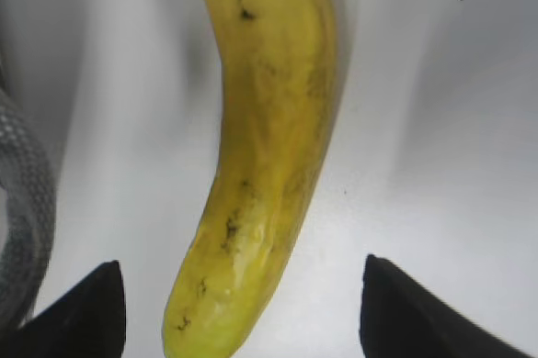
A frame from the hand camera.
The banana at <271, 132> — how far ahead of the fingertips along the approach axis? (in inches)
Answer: 1.5
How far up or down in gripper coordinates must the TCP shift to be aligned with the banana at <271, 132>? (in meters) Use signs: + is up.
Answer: 0.033
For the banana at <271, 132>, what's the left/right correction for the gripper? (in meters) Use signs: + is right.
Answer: 0.011
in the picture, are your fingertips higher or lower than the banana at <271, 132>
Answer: lower
